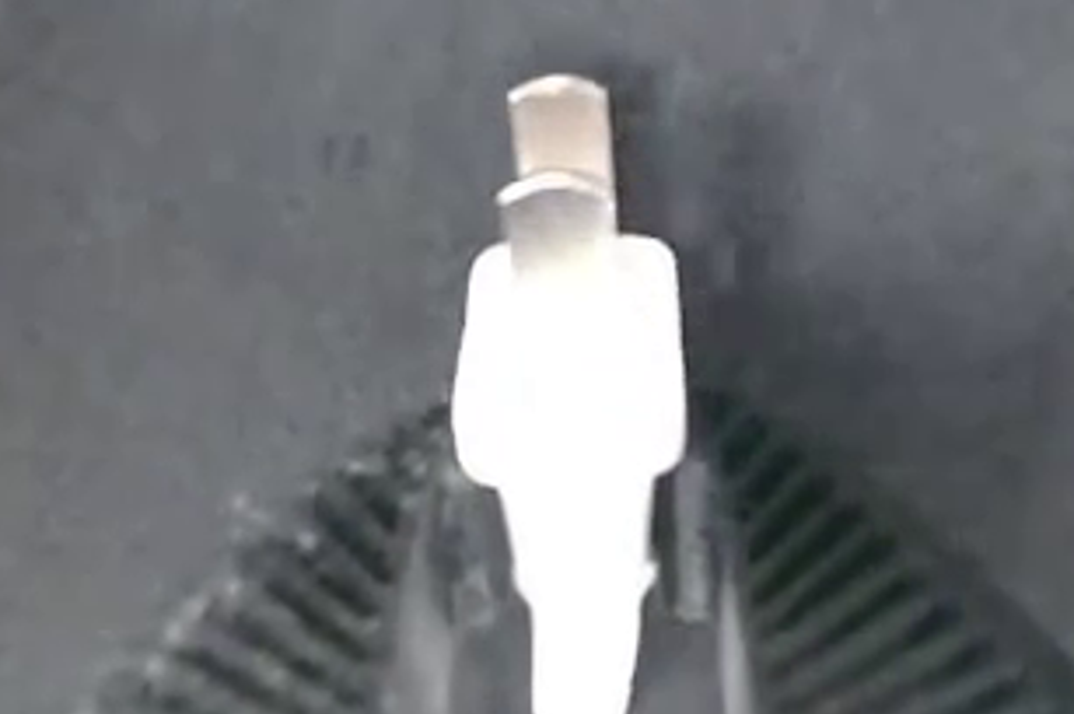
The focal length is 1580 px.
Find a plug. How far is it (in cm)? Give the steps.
Pixel: (571, 348)
Edge pixels: (453, 416), (683, 416)
Size in the image = 683 - 453 = 230 px
Real size ≈ 1.6 cm
Distance = focal length × real size / size in the image = 1580 × 1.6 / 230 = 11.0 cm
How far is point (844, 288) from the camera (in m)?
0.115
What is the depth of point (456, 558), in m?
0.113
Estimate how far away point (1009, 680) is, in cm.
9.4
